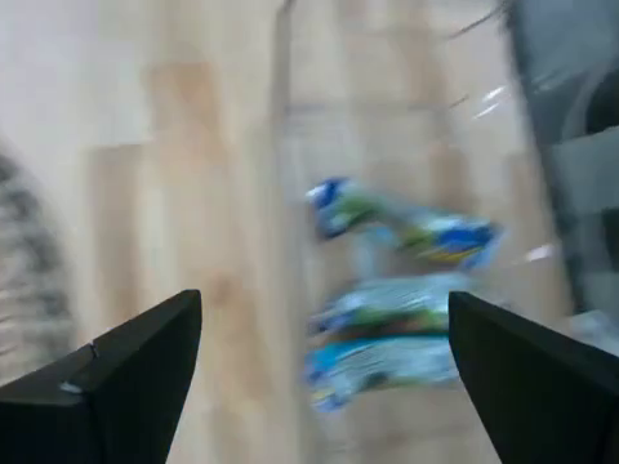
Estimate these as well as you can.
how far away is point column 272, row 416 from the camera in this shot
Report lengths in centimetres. approximately 25.1cm
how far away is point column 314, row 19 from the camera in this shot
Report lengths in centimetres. approximately 28.9cm
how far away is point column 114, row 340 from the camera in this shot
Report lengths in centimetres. approximately 7.3cm
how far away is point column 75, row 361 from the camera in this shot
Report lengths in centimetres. approximately 6.5cm
